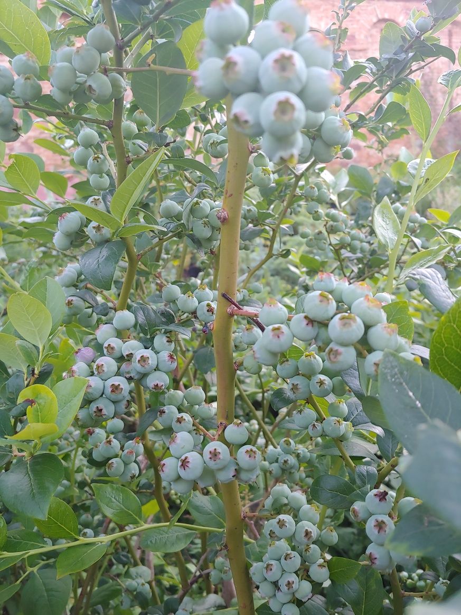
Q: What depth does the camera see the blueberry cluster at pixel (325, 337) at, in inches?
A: Depth: 10.4 in.
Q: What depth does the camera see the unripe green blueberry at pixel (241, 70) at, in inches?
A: Depth: 8.7 in.
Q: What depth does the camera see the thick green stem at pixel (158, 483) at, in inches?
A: Depth: 16.5 in.
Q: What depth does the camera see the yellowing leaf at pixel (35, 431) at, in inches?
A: Depth: 11.1 in.
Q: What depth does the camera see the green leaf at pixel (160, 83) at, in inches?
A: Depth: 13.3 in.
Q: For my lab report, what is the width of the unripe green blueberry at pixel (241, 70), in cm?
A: roughly 1.1 cm
